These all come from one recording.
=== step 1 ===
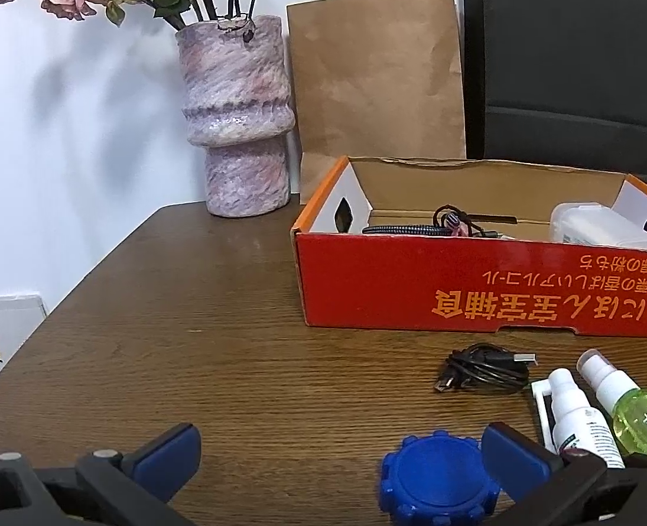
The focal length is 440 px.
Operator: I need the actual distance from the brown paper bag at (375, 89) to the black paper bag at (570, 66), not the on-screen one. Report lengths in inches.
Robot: 9.2
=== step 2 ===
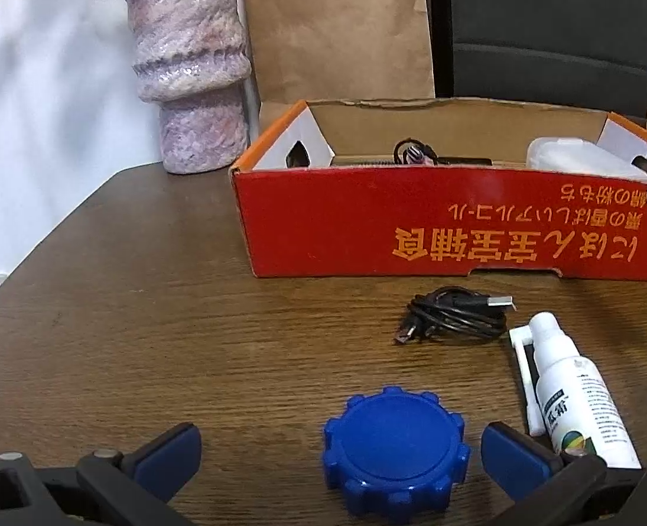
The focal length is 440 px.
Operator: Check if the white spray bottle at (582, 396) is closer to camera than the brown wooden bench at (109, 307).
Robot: Yep.
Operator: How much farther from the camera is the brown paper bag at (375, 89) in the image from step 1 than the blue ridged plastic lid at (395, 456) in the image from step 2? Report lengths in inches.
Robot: 14.1
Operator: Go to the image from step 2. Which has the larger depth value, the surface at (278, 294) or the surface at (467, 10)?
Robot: surface at (467, 10)
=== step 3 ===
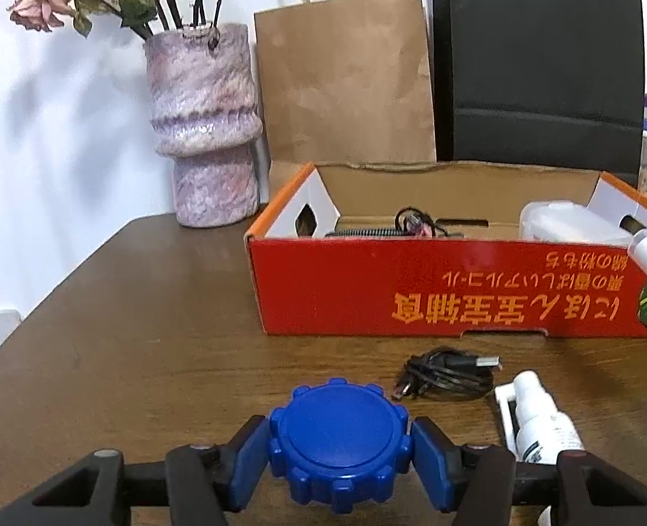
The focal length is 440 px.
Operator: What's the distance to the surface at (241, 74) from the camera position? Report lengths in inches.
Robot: 18.4
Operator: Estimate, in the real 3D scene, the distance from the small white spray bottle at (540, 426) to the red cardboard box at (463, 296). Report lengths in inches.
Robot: 4.2
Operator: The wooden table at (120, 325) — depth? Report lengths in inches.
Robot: 12.9
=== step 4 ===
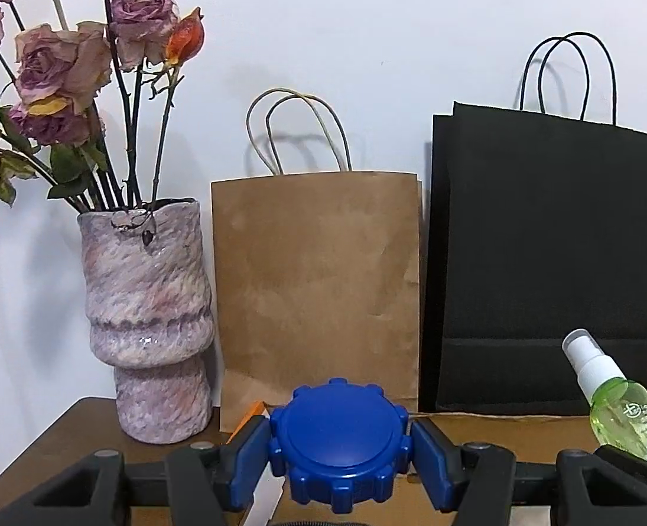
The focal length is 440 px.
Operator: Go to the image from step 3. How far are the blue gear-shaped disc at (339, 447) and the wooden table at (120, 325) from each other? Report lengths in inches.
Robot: 10.1
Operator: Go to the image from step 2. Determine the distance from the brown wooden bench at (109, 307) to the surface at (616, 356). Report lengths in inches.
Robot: 12.0
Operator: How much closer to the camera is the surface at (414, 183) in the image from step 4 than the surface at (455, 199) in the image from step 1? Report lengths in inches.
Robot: 2.5
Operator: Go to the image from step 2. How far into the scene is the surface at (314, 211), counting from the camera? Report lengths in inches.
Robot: 9.6
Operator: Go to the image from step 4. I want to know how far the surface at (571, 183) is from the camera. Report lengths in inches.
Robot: 13.1
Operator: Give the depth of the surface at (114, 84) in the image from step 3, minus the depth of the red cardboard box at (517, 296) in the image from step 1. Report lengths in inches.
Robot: 11.7
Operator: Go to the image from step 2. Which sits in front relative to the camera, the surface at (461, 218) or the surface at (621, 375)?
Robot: surface at (621, 375)
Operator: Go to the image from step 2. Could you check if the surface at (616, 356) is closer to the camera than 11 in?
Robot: Yep.
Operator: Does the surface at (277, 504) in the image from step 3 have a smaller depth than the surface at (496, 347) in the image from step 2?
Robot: Yep.
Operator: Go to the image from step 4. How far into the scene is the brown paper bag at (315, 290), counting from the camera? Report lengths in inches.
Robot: 16.3
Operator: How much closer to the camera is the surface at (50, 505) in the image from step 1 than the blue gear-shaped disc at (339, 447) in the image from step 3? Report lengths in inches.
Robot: 2.8
